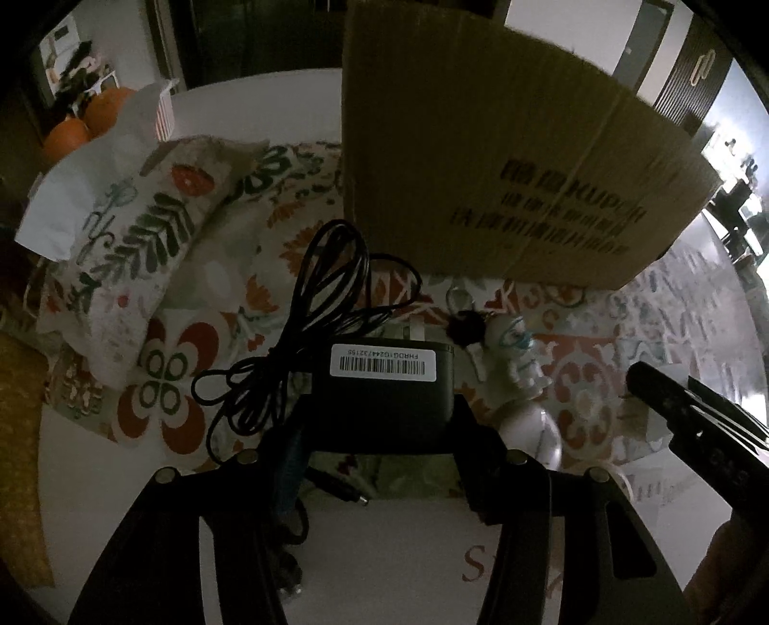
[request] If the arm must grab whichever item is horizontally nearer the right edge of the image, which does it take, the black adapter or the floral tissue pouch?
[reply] The black adapter
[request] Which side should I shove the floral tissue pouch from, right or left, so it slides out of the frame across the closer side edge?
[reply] Right
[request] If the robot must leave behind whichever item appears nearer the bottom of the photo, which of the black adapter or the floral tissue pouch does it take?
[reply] The floral tissue pouch
